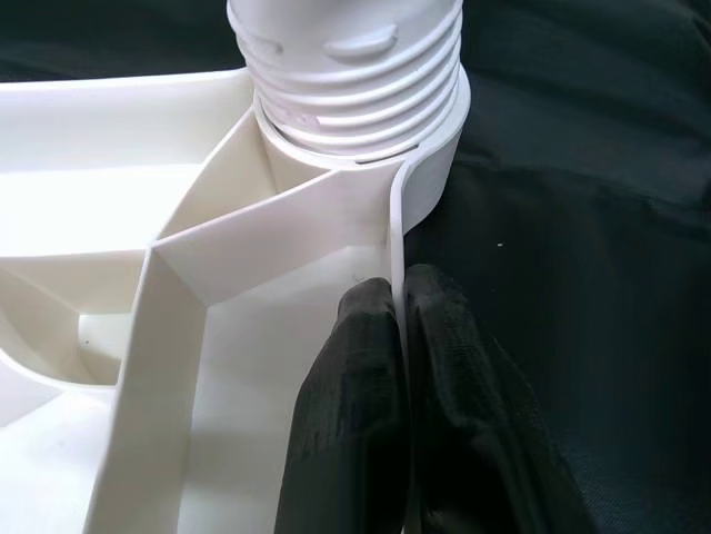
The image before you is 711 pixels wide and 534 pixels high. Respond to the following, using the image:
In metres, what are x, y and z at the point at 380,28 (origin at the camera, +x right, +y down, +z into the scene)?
(0.004, -0.048, 0.091)

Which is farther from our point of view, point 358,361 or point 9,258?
point 9,258

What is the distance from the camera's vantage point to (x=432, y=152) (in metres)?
0.123

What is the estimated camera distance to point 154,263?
0.123 metres

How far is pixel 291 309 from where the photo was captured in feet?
0.481

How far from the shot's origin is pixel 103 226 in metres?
0.177

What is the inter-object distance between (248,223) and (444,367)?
81 mm

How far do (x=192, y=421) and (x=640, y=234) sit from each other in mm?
153

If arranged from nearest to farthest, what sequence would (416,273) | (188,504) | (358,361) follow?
(358,361), (416,273), (188,504)

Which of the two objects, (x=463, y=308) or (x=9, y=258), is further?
(x=9, y=258)

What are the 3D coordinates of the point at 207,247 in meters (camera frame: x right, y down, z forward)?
(-0.043, -0.005, 0.127)

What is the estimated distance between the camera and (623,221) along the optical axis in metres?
0.152

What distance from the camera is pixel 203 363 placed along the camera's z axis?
0.142m

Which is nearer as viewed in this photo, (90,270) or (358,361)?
(358,361)

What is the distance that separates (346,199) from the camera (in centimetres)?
13.0

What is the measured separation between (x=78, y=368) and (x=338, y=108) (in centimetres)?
12.0

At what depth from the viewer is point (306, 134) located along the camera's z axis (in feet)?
0.388

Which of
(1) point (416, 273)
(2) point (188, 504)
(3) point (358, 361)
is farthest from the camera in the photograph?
(2) point (188, 504)

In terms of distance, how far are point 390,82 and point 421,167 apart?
0.094 feet

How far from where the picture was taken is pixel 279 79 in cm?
10.5

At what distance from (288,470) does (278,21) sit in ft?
0.276

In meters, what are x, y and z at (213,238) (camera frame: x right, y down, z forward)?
(-0.041, -0.008, 0.126)

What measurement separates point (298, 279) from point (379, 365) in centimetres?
9.0
